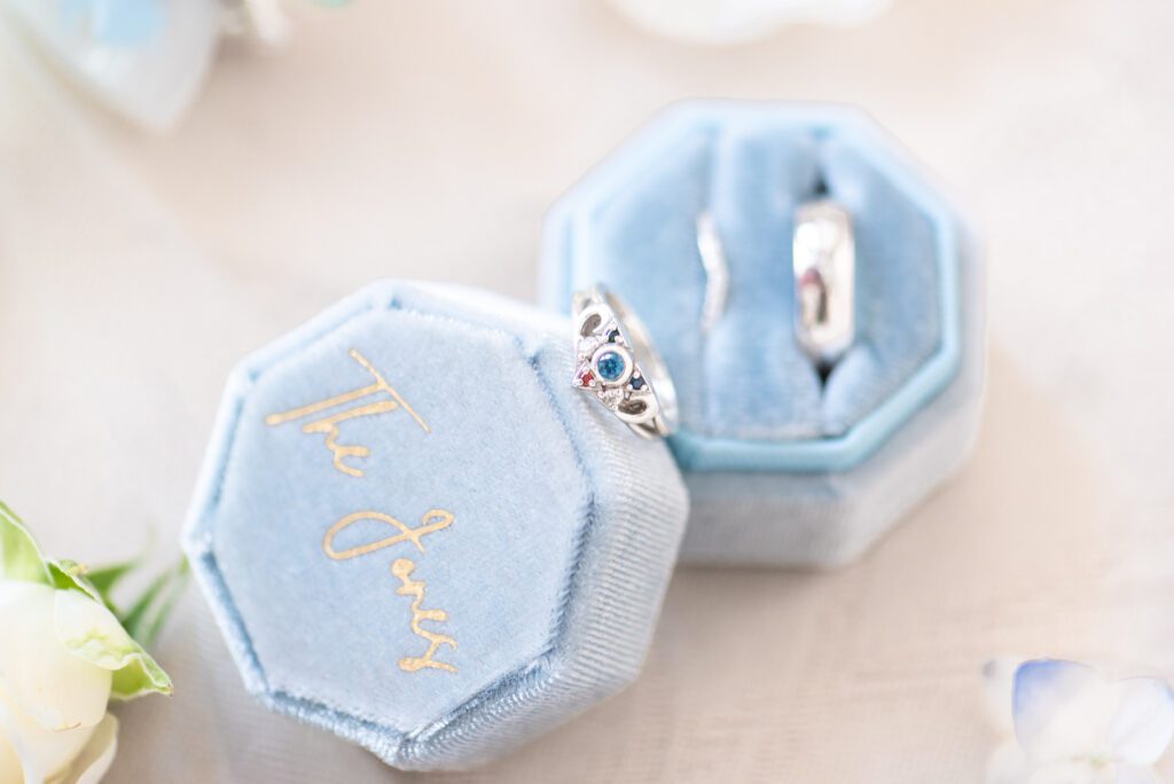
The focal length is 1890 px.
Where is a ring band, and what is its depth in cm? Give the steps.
Position in the image: (824, 281)
Edge pixels: (822, 200), (827, 369)
Span in the image = sqrt((827 - 822)^2 + (369 - 200)^2) = 169 px
True span ≈ 2.1 cm
Distance = focal length * true span / span in the image = 1890 * 2.1 / 169 = 23.5 cm
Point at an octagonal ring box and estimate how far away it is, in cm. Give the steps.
Position in the image: (432, 526)
Edge pixels: (232, 378), (633, 677)
Span in the image = sqrt((633 - 232)^2 + (677 - 378)^2) = 500 px
True span ≈ 5.9 cm
Distance = focal length * true span / span in the image = 1890 * 5.9 / 500 = 22.3 cm
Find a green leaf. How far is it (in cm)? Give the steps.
Position in the image: (107, 645)
Edge pixels: (56, 597), (170, 692)
Span in the image = sqrt((170 - 56)^2 + (692 - 597)^2) = 148 px
True span ≈ 1.7 cm
Distance = focal length * true span / span in the image = 1890 * 1.7 / 148 = 21.7 cm
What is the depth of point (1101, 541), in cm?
25.6
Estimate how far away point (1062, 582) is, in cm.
25.3
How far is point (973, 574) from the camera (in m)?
0.25
